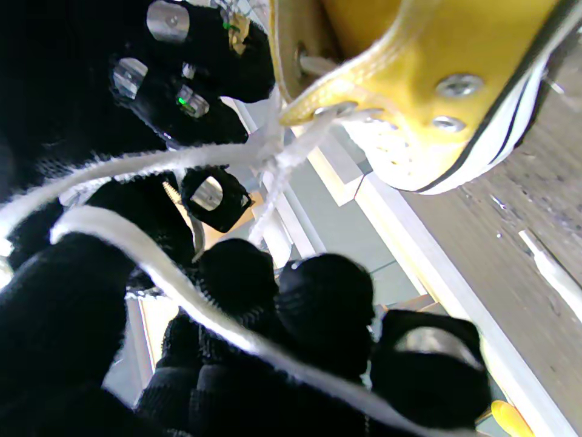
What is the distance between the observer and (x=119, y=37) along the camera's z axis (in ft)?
0.361

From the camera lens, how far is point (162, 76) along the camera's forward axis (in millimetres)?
114

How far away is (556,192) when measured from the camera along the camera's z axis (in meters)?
0.154

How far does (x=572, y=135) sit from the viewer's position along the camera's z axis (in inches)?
4.94

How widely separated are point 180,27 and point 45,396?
115 millimetres

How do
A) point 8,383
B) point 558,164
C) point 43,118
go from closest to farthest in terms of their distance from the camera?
point 8,383 < point 43,118 < point 558,164

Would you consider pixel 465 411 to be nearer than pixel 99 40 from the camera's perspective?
Yes

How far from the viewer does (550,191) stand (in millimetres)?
158

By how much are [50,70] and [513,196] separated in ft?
0.724

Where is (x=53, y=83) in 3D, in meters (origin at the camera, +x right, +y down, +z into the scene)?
(-0.079, -0.045, 0.103)

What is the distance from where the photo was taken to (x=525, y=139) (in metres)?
0.152

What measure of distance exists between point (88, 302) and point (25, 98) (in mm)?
83

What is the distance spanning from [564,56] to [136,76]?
13.3 cm

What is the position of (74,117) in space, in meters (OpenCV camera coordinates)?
(-0.074, -0.035, 0.107)

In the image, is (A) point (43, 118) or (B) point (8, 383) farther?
(A) point (43, 118)

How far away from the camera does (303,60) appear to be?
0.087 metres

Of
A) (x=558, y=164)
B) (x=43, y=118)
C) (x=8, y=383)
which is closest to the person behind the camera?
(x=8, y=383)

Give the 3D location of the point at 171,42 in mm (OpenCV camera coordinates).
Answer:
(-42, -61, 114)

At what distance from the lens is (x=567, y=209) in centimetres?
15.3

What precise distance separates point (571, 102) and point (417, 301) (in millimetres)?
405

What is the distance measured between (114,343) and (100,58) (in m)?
0.098

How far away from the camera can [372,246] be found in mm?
545

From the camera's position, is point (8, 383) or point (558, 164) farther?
point (558, 164)
